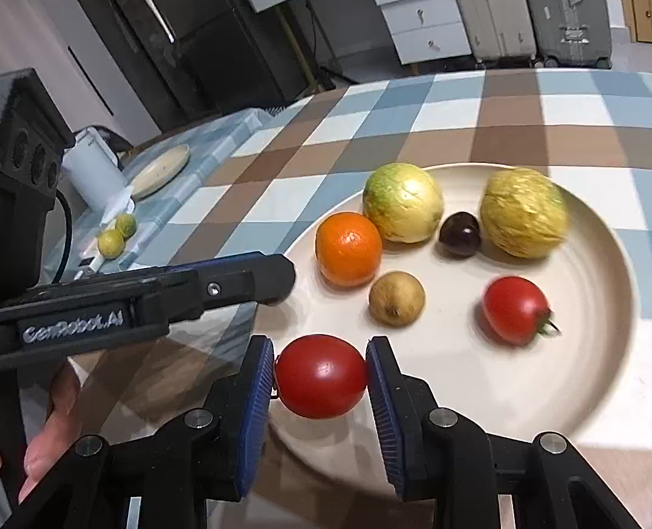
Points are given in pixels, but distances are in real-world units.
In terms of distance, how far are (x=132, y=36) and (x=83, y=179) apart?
74.93 inches

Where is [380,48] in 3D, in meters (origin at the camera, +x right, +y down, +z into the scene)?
(0.335, -1.293, 1.933)

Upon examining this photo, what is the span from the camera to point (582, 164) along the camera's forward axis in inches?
8.62

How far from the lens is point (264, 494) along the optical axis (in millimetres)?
156

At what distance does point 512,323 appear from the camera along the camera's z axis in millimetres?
146

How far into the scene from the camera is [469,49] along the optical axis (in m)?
1.355

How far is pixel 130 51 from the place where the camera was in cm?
213.2

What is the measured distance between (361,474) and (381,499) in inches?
0.91

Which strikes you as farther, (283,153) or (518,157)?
(283,153)

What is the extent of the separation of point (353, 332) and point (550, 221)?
120 mm

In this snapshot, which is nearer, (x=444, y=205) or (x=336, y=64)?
(x=444, y=205)

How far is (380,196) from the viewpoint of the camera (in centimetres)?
20.6

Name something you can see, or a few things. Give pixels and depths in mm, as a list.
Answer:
- side table (213, 148): 832 mm
- red tomato (321, 375): 117 mm

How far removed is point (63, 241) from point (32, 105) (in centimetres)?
109.3

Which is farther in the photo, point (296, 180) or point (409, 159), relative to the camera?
point (296, 180)

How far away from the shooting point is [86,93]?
2.528 meters

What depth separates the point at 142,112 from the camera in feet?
8.607

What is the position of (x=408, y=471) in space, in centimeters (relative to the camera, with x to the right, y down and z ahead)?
(1.8, 4.4, 6.9)
